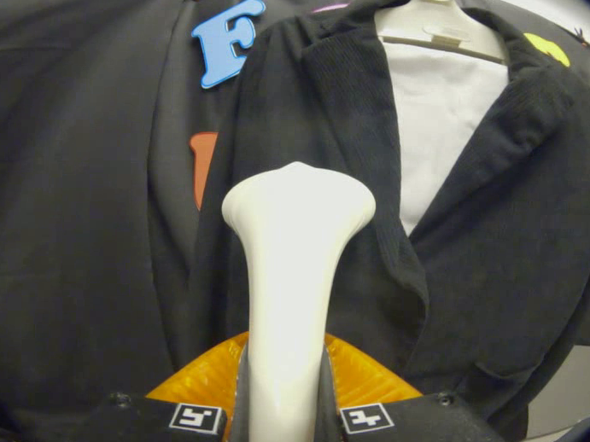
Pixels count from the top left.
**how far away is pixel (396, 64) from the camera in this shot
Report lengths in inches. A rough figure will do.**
Its depth is about 7 in.

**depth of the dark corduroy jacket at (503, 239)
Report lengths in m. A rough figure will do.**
The camera is 0.16 m from the dark corduroy jacket at (503, 239).

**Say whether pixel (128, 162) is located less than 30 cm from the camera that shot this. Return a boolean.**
false

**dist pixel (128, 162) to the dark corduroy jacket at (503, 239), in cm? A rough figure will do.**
80 cm

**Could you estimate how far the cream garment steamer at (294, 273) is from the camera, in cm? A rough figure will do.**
Depth: 12 cm.

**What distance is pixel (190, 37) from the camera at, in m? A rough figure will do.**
That's 0.66 m.

